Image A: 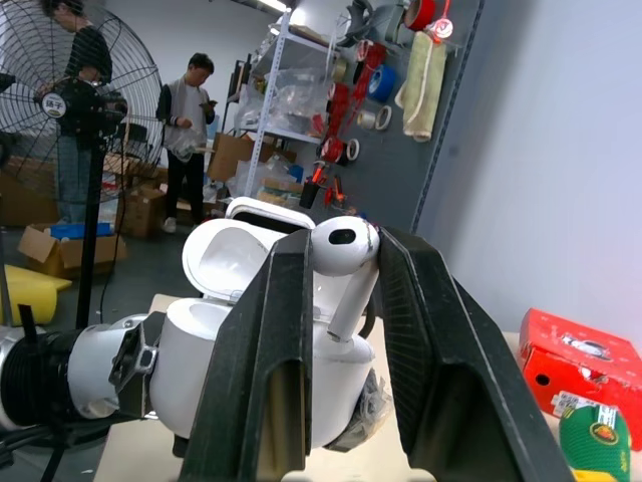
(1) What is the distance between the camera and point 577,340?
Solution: 650 millimeters
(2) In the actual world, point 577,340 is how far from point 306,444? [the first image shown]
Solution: 739 millimeters
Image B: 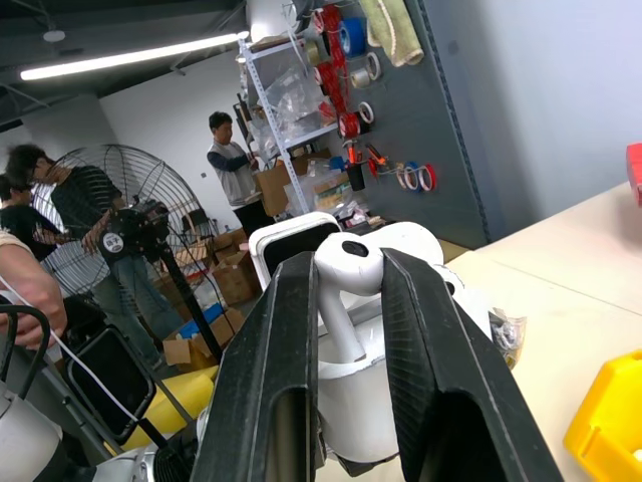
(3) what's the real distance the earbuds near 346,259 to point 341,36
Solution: 1309 millimeters
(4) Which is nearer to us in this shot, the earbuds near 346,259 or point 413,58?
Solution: the earbuds near 346,259
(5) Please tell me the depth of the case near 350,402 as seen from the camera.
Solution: 102 millimeters
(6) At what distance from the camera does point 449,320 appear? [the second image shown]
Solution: 67 millimeters
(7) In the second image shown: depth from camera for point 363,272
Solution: 92 millimeters
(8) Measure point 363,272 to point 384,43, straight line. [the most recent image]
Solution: 995 millimeters
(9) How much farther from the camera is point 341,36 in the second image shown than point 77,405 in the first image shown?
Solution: 981 millimeters
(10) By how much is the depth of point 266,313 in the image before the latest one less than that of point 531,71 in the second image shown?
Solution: 834 millimeters
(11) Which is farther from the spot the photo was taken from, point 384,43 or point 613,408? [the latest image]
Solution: point 384,43
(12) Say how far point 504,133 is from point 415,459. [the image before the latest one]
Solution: 1038 millimeters
